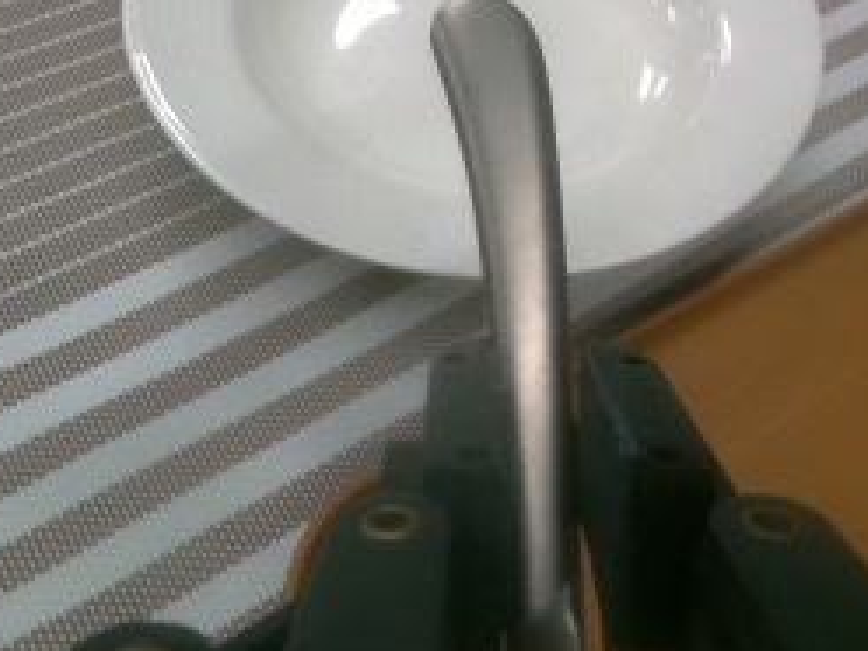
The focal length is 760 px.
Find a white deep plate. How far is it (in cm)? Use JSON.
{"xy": [278, 22], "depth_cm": 24.3}
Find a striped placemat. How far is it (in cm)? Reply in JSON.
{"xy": [117, 372], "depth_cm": 20.4}
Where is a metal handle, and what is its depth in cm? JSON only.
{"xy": [488, 54], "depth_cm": 11.1}
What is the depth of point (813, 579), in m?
0.063
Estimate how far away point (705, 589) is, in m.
0.072
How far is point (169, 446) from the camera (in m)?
0.196
